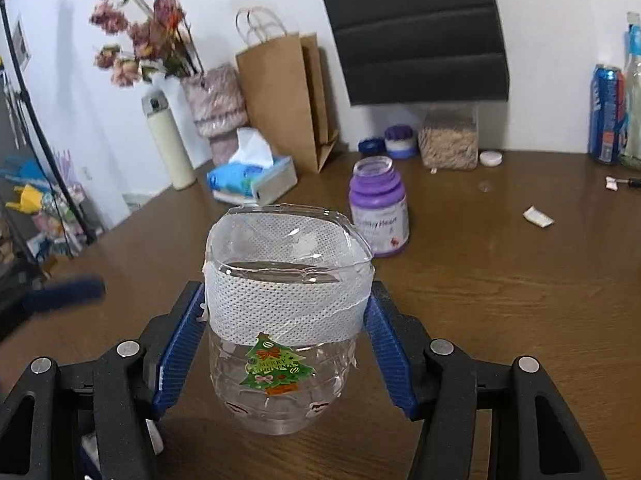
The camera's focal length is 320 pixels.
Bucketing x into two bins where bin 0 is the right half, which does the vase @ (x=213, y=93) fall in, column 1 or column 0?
column 1
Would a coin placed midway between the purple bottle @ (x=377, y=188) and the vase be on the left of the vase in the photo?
no
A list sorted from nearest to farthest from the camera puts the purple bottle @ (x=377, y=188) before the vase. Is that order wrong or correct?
correct
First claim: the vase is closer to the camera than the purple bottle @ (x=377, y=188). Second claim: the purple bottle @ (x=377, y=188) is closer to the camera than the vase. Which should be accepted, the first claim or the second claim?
the second claim
